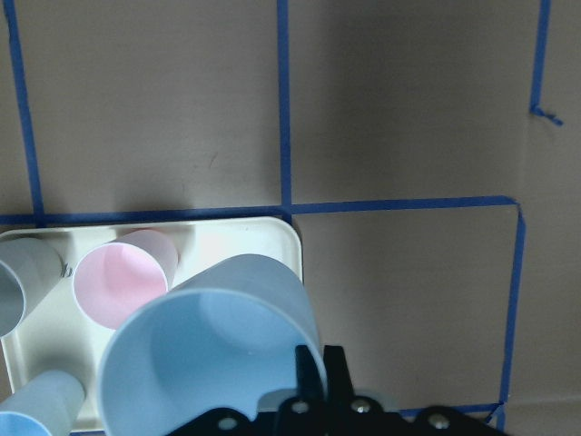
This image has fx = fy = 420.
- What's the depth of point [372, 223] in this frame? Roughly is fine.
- 42 centimeters from the camera.
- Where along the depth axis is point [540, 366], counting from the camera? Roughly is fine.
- Its depth is about 47 centimeters.
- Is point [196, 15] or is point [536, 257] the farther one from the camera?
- It's point [536, 257].
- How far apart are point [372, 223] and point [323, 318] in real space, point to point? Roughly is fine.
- Somewhere around 11 centimeters.
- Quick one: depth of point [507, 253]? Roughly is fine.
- 44 centimeters or so.
